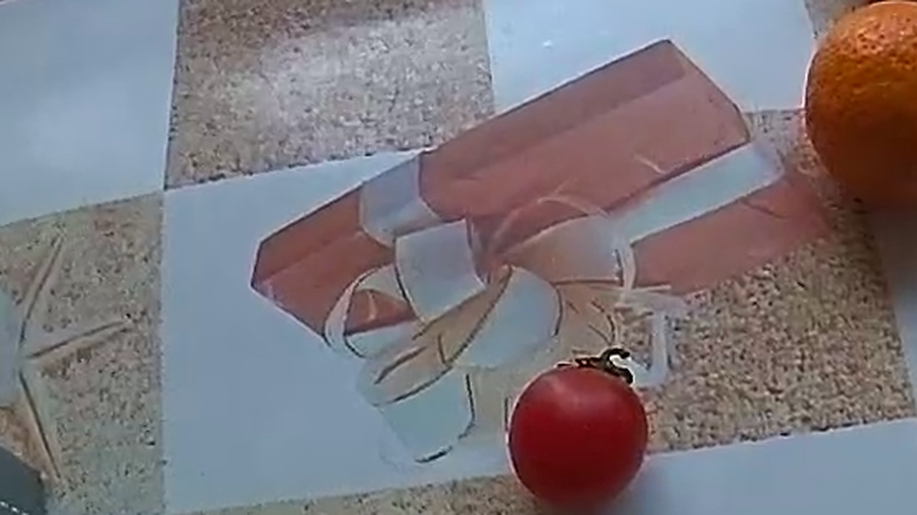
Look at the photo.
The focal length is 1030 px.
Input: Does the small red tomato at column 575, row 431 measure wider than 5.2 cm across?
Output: no
